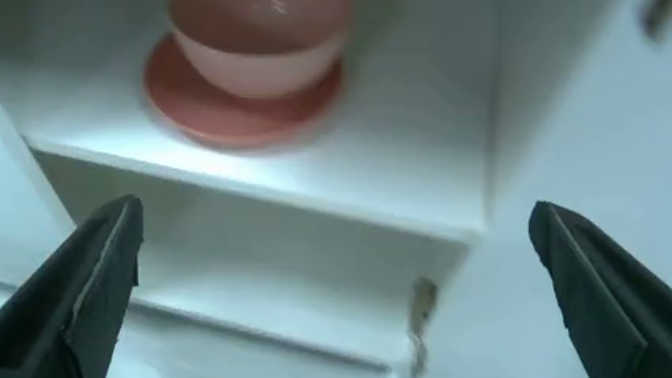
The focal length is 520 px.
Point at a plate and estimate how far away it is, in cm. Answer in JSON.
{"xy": [244, 103], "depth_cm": 43.0}
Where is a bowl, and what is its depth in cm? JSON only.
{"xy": [258, 24], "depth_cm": 46.5}
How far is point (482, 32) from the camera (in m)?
0.515
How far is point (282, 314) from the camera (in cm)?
64.1
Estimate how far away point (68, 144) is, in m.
0.423
